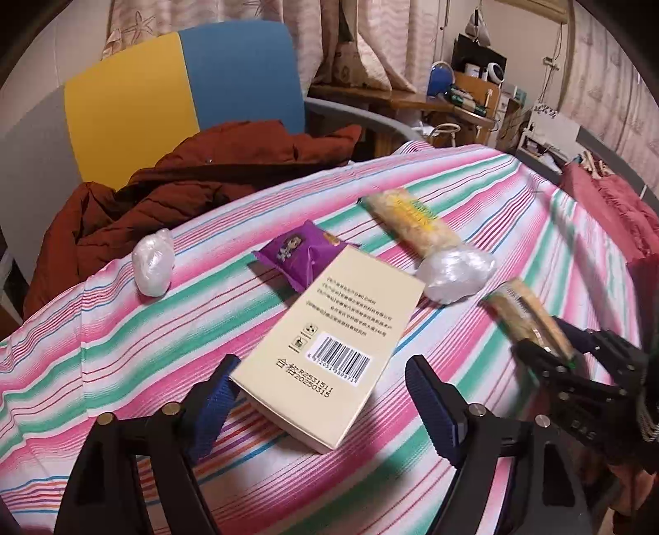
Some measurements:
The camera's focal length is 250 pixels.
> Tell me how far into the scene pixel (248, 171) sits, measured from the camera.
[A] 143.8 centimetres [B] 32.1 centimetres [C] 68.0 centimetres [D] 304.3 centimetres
B
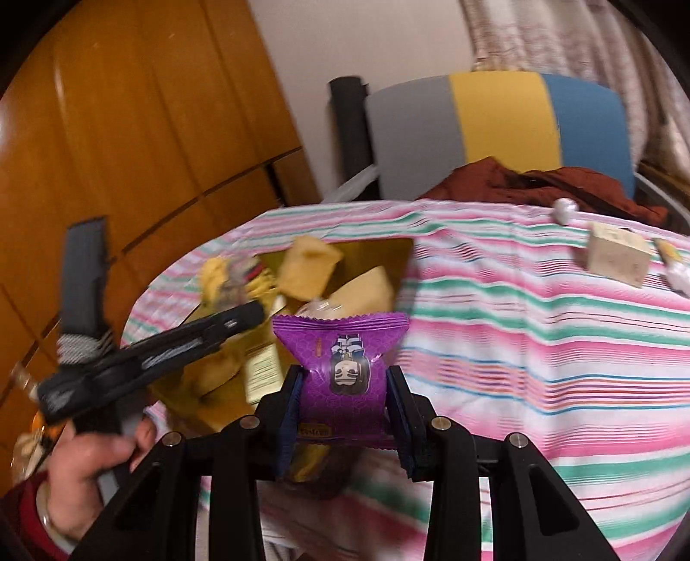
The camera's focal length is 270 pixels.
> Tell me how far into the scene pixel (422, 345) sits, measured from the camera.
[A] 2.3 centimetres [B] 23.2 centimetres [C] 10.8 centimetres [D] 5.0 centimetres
B
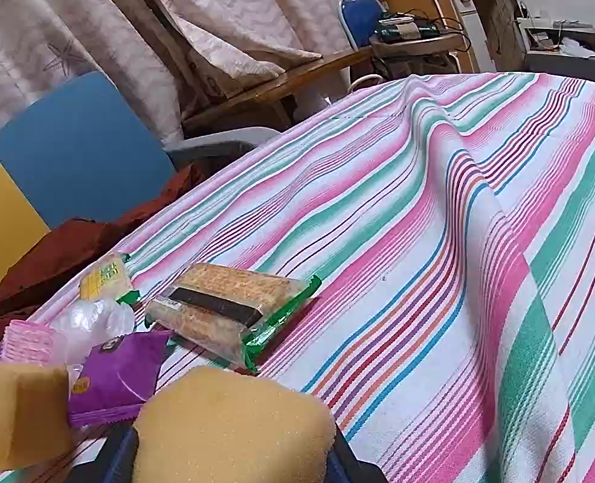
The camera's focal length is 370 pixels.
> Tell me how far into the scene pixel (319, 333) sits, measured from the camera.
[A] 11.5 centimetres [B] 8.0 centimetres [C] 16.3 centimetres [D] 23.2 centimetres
C
